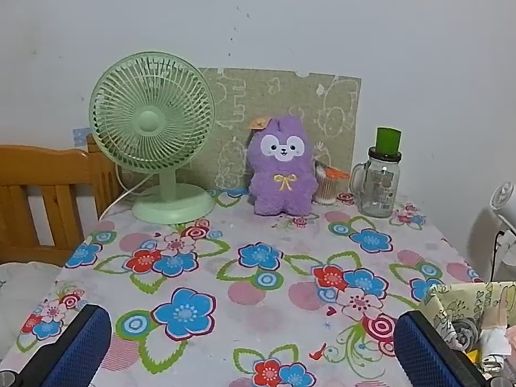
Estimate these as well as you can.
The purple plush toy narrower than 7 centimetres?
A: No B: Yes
A
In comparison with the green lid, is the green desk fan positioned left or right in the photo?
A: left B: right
A
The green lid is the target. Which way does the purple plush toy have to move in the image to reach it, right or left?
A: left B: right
B
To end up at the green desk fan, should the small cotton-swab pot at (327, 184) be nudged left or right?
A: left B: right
A
